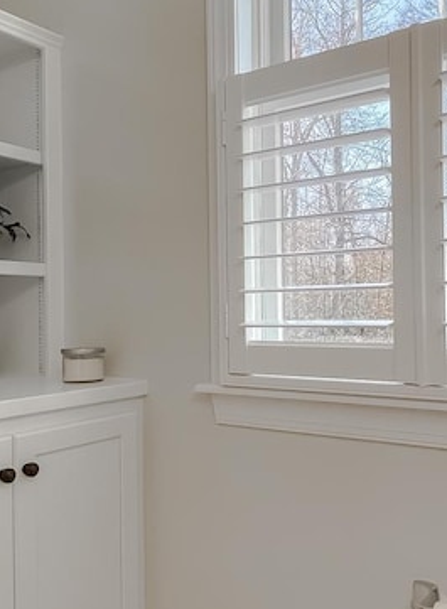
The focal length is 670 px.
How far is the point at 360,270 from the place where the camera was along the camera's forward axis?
4.53 ft

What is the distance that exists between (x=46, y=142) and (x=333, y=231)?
90 cm

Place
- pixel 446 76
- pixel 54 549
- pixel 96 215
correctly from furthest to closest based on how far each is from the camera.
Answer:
pixel 96 215 > pixel 54 549 > pixel 446 76

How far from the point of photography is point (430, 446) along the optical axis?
1.26 m

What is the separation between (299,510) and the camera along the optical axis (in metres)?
1.45

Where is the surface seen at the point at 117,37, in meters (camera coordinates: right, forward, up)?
(-0.28, 1.77, 0.70)

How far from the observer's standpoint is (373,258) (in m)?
1.35

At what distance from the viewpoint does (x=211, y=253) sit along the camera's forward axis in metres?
1.56

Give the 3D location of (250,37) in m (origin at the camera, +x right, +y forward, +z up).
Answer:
(0.07, 1.57, 0.63)

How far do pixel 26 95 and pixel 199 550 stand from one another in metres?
1.33

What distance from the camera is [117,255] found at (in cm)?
178

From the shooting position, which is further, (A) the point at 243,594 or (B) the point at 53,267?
(B) the point at 53,267

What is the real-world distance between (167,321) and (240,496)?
1.49ft

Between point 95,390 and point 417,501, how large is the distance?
76 centimetres

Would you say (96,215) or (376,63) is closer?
(376,63)

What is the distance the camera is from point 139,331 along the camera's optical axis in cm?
173

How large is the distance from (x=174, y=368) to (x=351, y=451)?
505 millimetres

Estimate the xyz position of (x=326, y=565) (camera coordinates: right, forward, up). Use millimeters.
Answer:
(220, 1409, -550)

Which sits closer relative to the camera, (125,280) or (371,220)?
(371,220)

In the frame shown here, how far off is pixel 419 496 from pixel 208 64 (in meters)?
1.06

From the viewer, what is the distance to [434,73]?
4.00 ft

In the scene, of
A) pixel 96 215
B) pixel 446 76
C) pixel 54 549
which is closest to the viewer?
pixel 446 76

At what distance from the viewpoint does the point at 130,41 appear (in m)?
1.74
